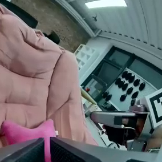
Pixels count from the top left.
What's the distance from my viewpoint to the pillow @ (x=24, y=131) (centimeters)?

23 cm

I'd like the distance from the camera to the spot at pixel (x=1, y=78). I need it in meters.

0.23 m

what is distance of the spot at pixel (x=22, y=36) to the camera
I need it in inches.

11 in

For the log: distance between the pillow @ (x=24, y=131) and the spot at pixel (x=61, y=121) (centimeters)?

20 cm

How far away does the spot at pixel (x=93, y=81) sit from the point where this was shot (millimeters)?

3699 mm

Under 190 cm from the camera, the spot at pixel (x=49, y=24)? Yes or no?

No

